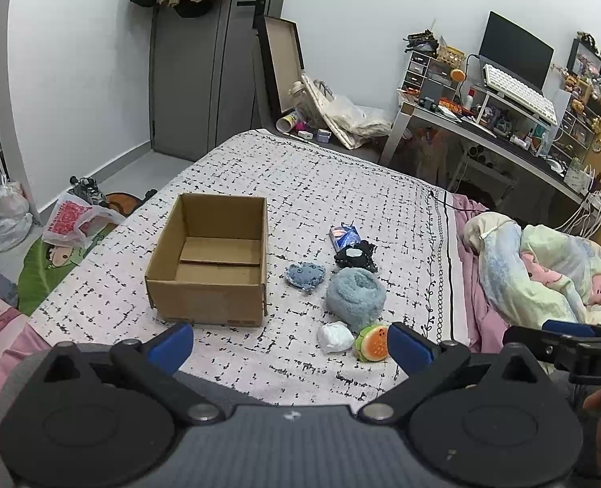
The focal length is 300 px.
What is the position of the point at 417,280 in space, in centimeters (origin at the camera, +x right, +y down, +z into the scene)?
(22.2, 6.8, 53.5)

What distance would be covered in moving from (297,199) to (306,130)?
554 mm

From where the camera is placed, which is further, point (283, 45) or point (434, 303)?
point (283, 45)

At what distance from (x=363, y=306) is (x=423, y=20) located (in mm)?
1228

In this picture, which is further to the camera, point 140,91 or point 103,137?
point 140,91

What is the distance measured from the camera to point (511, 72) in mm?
873

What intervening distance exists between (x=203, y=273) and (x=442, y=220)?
1.988ft

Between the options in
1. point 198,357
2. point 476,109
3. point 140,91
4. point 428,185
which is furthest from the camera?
point 140,91

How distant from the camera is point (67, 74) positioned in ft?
2.871

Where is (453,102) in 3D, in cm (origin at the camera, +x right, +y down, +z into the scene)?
(61.4, -56.7, 98.7)

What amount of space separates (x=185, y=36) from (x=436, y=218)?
151.5 cm

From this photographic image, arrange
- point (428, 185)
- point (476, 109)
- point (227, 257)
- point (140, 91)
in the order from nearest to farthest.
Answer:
point (227, 257) < point (428, 185) < point (476, 109) < point (140, 91)

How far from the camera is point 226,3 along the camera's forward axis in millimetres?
1089

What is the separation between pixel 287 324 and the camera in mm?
425

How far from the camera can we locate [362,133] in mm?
1054

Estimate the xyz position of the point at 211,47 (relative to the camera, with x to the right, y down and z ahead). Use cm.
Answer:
(-45.3, -102.5, 125.9)

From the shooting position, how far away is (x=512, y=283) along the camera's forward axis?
1.500 feet

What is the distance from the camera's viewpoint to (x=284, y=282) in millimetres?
489

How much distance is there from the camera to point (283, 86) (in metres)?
1.046

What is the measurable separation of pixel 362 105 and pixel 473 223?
840 millimetres

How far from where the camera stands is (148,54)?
4.322 feet

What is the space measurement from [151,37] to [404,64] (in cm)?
137.8

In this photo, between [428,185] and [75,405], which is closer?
[75,405]
